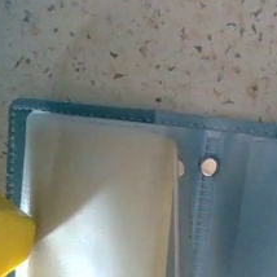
the point at (x=120, y=9) distance to camera: 0.182m
the point at (x=246, y=133) depth from viewpoint: 0.162m
dist the point at (x=141, y=106) to the point at (x=73, y=54): 0.033m
the point at (x=140, y=27) distance from viewpoint: 0.179m
sensor-to-point at (x=207, y=52) distance: 0.168m
camera range to the point at (x=141, y=106): 0.178m
